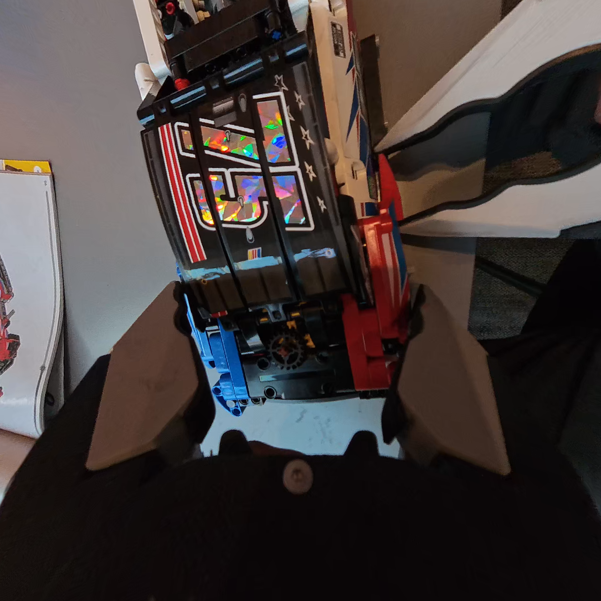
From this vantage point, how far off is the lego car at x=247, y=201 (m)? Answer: Approx. 0.100m
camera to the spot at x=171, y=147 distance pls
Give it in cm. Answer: Approx. 10.1cm
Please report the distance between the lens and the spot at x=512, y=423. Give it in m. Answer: Approx. 0.063m
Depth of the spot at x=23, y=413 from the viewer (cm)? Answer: Approx. 22.5cm
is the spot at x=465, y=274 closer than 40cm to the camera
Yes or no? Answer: Yes
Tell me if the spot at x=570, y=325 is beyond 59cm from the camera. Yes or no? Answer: No
